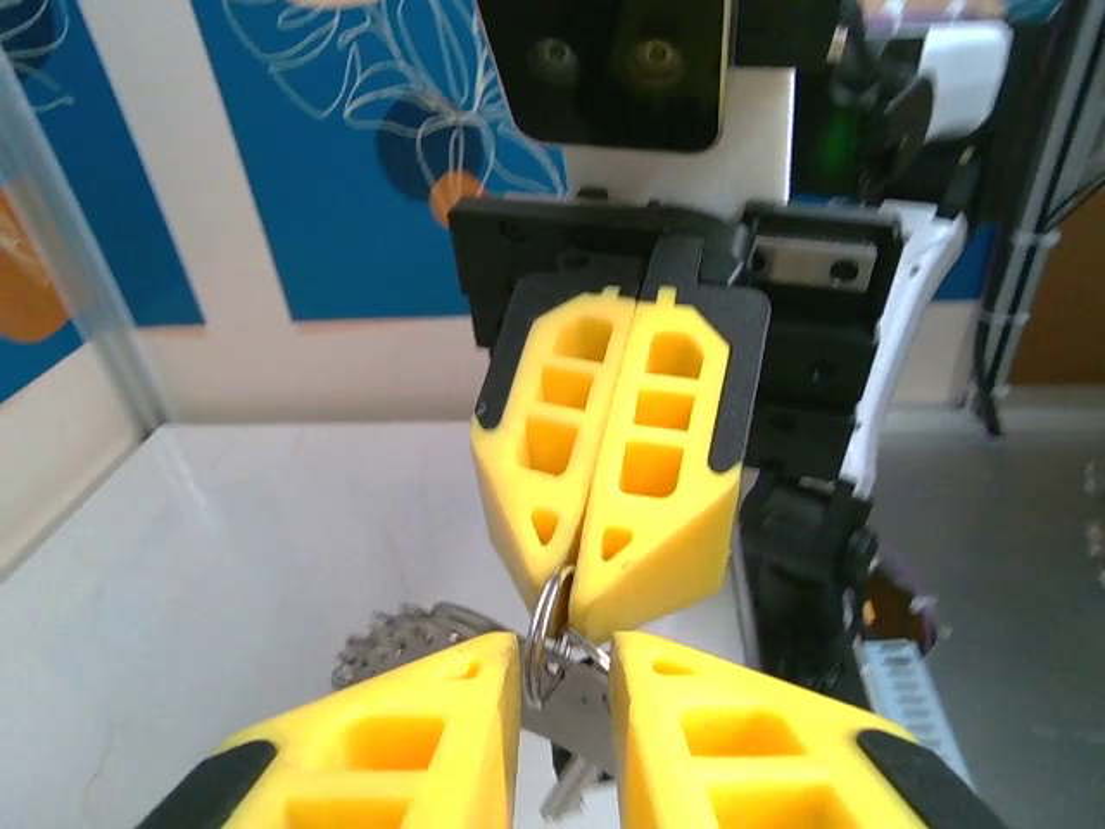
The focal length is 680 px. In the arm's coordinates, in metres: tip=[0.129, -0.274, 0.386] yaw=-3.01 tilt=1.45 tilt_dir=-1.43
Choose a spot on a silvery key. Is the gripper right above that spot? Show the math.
Silvery key: at (584, 715)
Where the gripper would land: (584, 780)
Offset right in the image ~ 0.001 m
Offset up in the image ~ 0.007 m
Image right, in the arm's axes = (cos(yaw), sin(yaw)) = (cos(-3.01), sin(-3.01)) = (-0.991, -0.131)
Image up, in the arm's axes = (-sin(yaw), cos(yaw)) = (0.131, -0.991)
Move = offset right * image right + offset up * image up = 0.001 * (-0.991, -0.131) + 0.007 * (0.131, -0.991) = (0.000, -0.007) m
New position = tip + move = (0.129, -0.274) + (0.000, -0.007) = (0.129, -0.281) m
Distance to move = sqrt(0.000**2 + (-0.007)**2) = 0.007 m
Lined up (within 0.02 m)? 0.007 < 0.02, so yes
